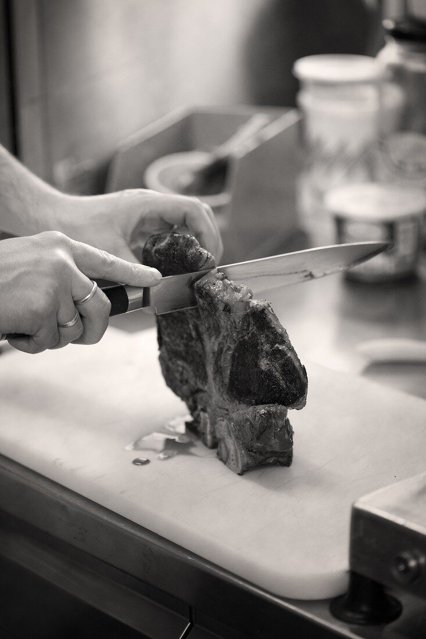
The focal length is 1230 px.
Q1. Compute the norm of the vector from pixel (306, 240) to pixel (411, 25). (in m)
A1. That's roughly 0.28 m.

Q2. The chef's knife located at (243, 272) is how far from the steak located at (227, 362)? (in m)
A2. 0.09 m or so.

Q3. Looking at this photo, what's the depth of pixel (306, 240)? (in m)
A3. Its depth is about 1.52 m.

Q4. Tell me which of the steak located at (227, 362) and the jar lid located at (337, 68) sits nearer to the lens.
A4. The steak is nearer.

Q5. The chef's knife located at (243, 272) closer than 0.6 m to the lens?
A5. no

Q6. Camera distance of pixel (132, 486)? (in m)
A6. It's about 0.96 m away.

